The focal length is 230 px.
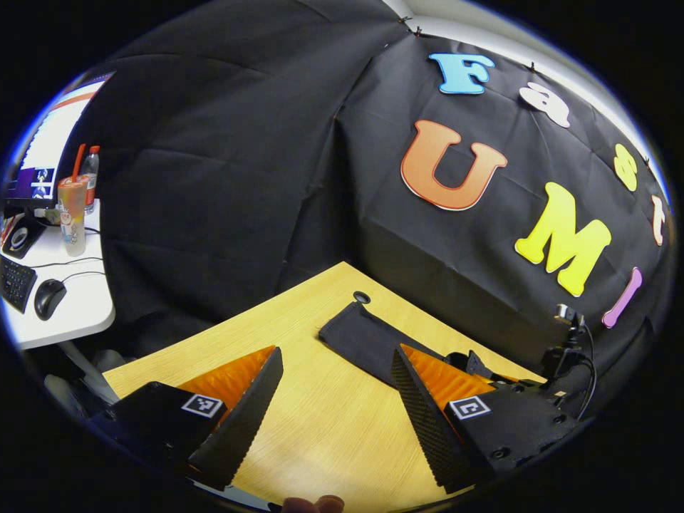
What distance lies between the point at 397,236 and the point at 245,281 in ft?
1.932

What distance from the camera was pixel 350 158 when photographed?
2.269ft

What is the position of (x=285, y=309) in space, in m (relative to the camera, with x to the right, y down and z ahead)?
(-0.110, 0.117, 0.422)

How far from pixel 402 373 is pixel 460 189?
0.639 metres

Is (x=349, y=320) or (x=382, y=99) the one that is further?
(x=382, y=99)

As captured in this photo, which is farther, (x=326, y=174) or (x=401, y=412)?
(x=326, y=174)

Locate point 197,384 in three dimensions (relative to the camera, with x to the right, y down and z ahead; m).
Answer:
(-0.072, 0.071, 0.079)

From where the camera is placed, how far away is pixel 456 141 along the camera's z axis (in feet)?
1.823

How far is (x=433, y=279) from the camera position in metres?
0.659

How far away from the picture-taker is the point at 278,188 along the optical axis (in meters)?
0.722

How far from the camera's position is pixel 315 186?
0.769 meters

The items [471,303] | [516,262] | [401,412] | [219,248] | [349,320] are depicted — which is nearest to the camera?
[401,412]

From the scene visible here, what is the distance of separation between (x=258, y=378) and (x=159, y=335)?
0.931 metres

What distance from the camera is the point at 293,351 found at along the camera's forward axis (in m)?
0.332

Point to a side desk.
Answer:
[71, 306]

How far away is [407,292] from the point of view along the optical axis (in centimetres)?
70.8

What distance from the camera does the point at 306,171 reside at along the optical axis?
73.8cm

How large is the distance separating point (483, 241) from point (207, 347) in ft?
2.335
